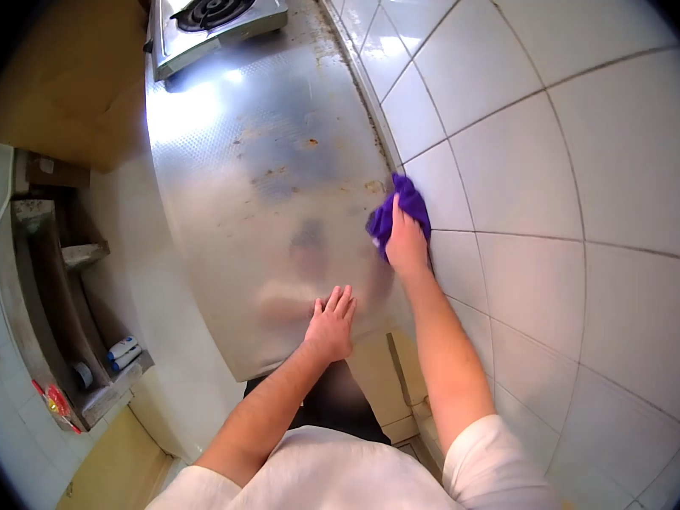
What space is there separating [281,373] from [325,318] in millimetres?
170

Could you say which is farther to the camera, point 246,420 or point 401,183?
point 401,183

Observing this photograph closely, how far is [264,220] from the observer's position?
0.58m

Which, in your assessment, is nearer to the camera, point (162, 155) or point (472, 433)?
point (472, 433)

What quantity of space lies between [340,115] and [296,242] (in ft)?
2.08

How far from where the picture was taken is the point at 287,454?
275mm

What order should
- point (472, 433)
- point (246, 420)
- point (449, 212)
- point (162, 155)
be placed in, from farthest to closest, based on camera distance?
point (162, 155)
point (449, 212)
point (246, 420)
point (472, 433)

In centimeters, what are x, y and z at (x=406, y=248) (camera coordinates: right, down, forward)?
(12.9, -1.3, 50.1)

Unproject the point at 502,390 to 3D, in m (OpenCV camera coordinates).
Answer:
(0.316, 0.262, 0.387)

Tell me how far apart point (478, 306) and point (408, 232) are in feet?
0.66

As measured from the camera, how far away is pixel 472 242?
0.39 meters

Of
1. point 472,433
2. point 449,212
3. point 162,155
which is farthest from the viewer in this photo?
point 162,155

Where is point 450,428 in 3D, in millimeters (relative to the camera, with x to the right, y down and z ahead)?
(155, 244, 285)

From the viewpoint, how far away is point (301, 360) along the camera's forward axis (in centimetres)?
40.8

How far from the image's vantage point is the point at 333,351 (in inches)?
18.23

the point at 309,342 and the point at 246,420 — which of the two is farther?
the point at 309,342

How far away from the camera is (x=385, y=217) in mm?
550

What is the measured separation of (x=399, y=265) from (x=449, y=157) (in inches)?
8.96

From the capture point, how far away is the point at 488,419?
0.801ft

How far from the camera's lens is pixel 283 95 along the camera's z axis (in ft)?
1.74

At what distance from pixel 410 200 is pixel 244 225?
0.36m

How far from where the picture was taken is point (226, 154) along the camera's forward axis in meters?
0.53

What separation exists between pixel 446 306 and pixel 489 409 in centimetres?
19.9
